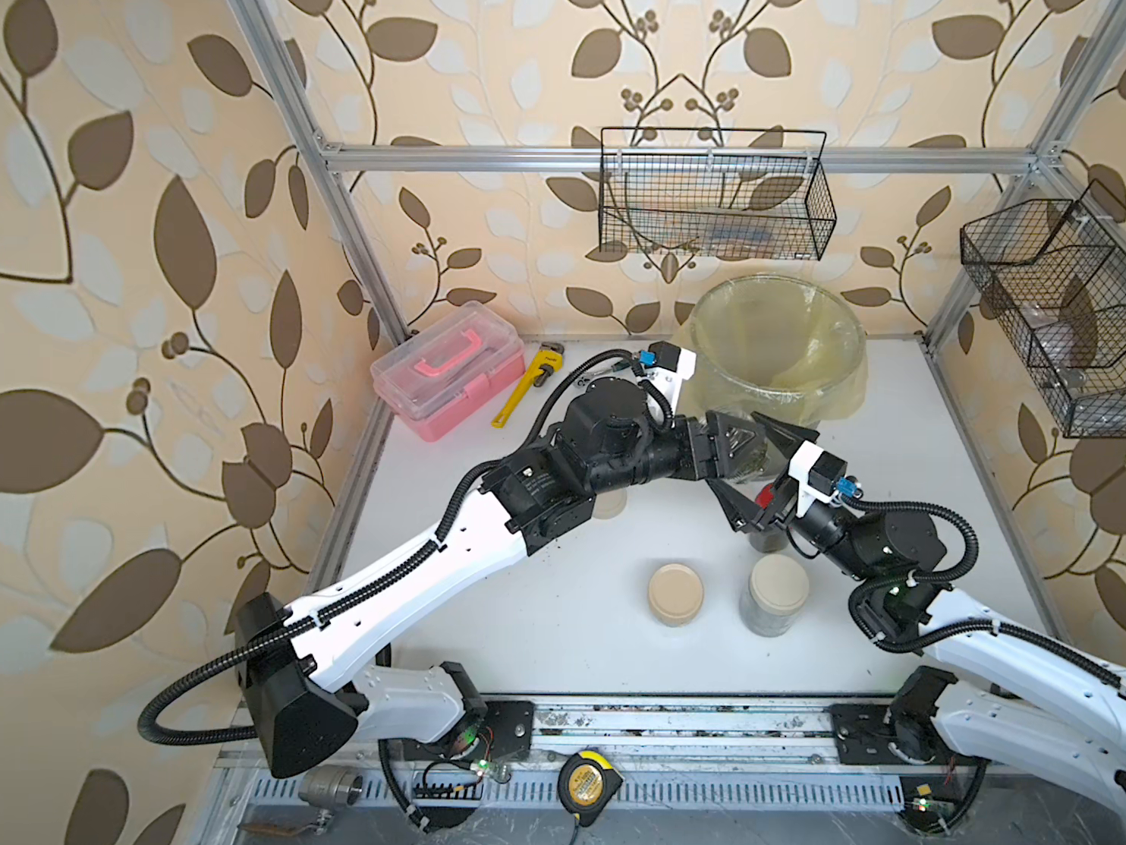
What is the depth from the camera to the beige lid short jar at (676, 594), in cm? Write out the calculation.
Opposite edges: (646, 594), (705, 594)
True span ≈ 8.5 cm
Apparent span = 705 − 646 = 59 px
Focal length ≈ 560 px
Distance from the camera = focal length × true span / apparent span = 560 × 8.5 / 59 = 80.7 cm
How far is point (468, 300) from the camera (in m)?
1.131
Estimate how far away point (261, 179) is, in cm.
82.6
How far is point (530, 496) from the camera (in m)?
0.491
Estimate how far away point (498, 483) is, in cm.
49.8
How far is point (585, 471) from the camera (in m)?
0.504
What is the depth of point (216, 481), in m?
0.741
